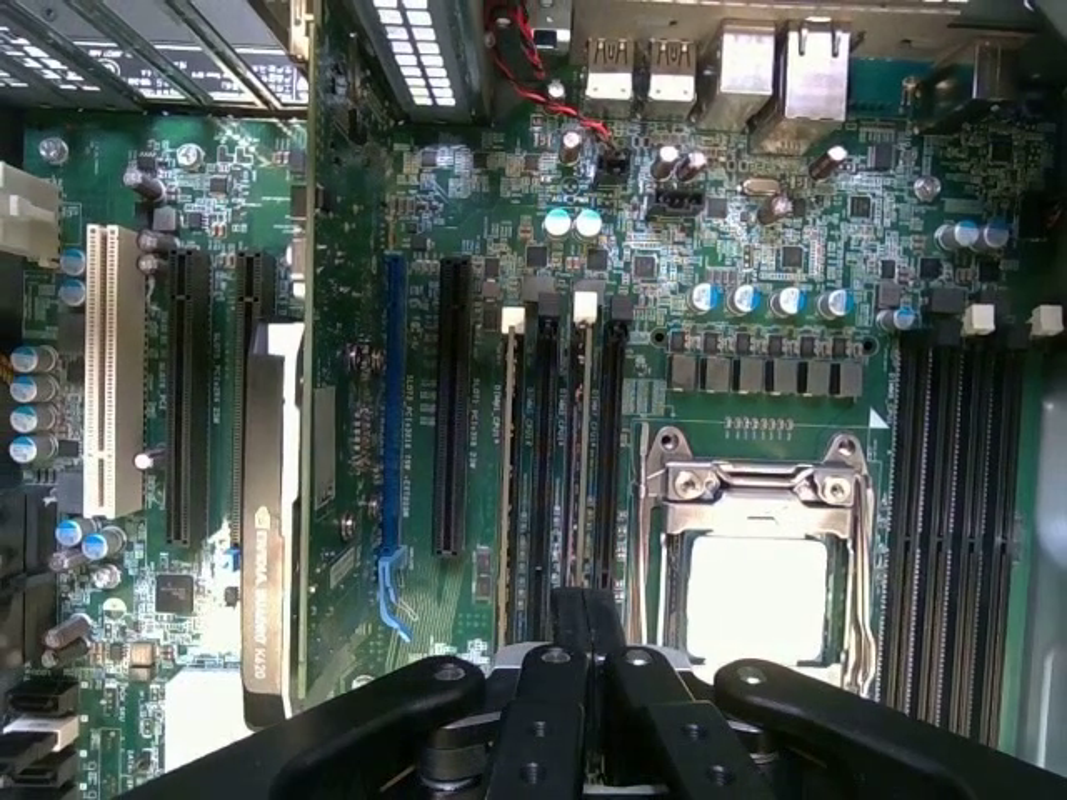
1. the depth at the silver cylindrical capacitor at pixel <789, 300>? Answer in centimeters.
20 centimeters
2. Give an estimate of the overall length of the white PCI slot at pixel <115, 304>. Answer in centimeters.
8 centimeters
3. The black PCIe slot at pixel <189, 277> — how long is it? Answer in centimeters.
9 centimeters
